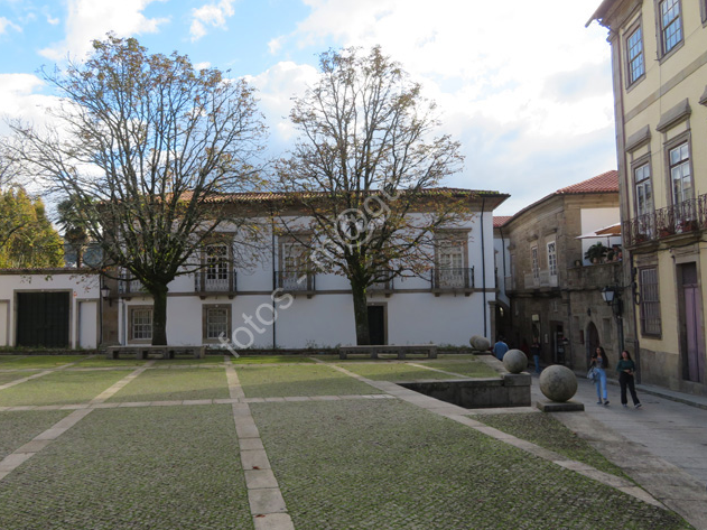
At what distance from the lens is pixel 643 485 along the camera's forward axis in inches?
216

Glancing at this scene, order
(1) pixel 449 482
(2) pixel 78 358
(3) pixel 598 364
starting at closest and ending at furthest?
(1) pixel 449 482 → (3) pixel 598 364 → (2) pixel 78 358

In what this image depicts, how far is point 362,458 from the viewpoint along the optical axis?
637cm

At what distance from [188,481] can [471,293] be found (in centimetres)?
2387

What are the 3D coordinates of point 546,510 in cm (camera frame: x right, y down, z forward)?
(155, 197, 479)

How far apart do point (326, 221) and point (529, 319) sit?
1547 centimetres

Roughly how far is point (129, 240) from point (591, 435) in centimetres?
1649

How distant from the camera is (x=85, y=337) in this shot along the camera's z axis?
28.5 meters

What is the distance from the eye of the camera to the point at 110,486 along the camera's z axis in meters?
5.35

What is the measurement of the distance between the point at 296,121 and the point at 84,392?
13.5 m

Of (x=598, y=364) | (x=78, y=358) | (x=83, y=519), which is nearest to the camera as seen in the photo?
(x=83, y=519)

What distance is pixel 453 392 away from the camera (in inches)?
483

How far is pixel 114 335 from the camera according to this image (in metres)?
28.2

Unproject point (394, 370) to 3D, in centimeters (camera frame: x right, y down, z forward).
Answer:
(111, 284, 1593)

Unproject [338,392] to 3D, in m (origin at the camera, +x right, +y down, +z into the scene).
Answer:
(-0.29, 2.51, 11.57)

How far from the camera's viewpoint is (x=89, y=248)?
916 inches

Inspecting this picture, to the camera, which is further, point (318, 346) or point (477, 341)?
point (318, 346)

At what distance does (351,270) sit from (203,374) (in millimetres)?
8399

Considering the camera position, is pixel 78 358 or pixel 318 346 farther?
pixel 318 346

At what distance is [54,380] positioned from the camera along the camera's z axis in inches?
551

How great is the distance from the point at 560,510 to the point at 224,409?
20.2 feet

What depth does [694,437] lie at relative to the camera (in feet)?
33.2

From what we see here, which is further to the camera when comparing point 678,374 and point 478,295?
point 478,295
